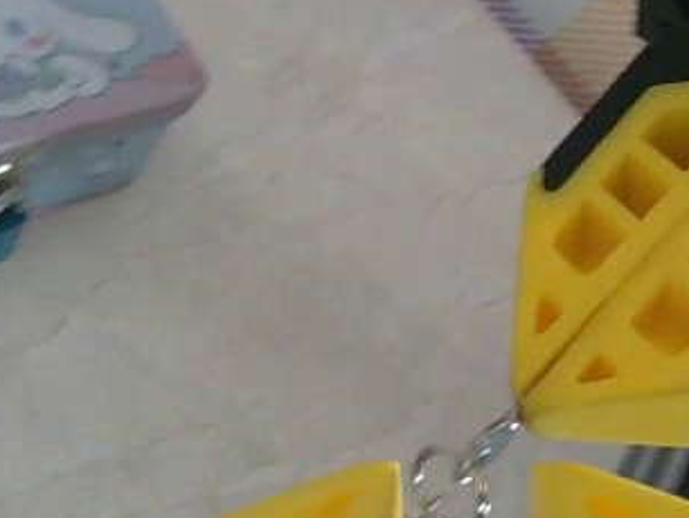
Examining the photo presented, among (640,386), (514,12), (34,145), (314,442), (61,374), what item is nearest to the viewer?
(640,386)

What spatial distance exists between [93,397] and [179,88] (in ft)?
0.41

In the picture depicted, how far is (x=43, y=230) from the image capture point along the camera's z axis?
1.268ft

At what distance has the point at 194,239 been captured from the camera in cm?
42.5

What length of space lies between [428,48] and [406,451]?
303 millimetres

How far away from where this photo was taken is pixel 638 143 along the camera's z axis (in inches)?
5.69

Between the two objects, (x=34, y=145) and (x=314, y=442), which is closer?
(x=34, y=145)

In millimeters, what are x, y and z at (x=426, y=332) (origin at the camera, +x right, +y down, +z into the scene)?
(45, 38, 475)

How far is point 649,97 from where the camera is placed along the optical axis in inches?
5.72

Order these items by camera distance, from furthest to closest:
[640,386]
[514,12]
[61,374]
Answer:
[514,12] → [61,374] → [640,386]

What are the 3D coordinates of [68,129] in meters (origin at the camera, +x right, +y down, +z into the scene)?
(-0.097, -0.047, 0.327)

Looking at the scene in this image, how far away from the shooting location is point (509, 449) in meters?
0.46

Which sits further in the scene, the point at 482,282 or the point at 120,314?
the point at 482,282

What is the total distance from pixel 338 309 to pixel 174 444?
113 mm

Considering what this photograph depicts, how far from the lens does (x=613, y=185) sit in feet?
0.49

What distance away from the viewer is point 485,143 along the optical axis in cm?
59.1

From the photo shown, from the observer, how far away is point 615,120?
0.484ft

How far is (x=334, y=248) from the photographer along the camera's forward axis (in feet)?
1.54

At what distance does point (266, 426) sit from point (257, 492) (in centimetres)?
2.9

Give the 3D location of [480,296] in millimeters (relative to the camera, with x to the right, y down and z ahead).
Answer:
(79, 21, 511)

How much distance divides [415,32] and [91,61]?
318 mm

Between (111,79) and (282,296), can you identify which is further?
(282,296)

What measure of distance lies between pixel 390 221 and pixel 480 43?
0.22m
